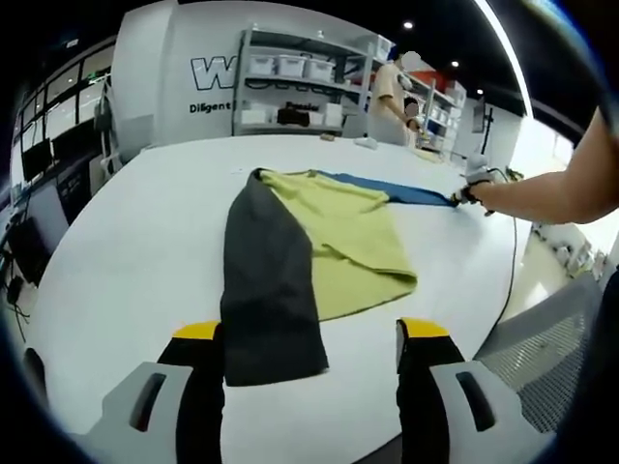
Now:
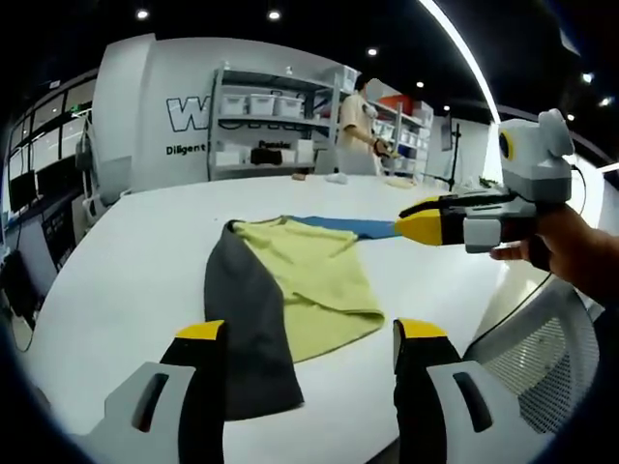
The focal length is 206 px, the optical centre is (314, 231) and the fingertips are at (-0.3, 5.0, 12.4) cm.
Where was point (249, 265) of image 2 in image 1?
[275, 213]
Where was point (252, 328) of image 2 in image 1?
[277, 279]
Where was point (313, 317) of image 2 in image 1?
[343, 272]
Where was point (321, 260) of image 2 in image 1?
[351, 215]
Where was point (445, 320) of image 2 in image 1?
[472, 296]
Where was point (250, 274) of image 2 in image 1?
[277, 222]
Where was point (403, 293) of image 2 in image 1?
[436, 259]
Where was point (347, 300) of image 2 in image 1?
[379, 258]
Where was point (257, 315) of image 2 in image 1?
[283, 266]
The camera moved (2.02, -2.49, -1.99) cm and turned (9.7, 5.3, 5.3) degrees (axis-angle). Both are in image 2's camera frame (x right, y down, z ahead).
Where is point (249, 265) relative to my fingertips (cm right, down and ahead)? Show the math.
Same point in image 1: (275, 213)
Lens distortion: too large to triangulate
Estimated depth ≈ 32.1 cm
Right of the camera ≈ -10.6 cm
Down from the camera ≈ 5.5 cm
Offset = (right, down, depth) − fingertips = (-10.6, 5.5, 32.1) − (-0.3, 5.0, 12.4) = (-10.3, 0.5, 19.7) cm
Between the fingers? no
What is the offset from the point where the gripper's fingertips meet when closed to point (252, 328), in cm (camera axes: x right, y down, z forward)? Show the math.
Same point in image 1: (277, 279)
Lens distortion: too large to triangulate
Estimated depth ≈ 21.0 cm
Right of the camera ≈ -7.0 cm
Down from the camera ≈ 11.1 cm
Offset = (right, down, depth) − fingertips = (-7.0, 11.1, 21.0) − (-0.3, 5.0, 12.4) = (-6.7, 6.1, 8.6) cm
Between the fingers? no
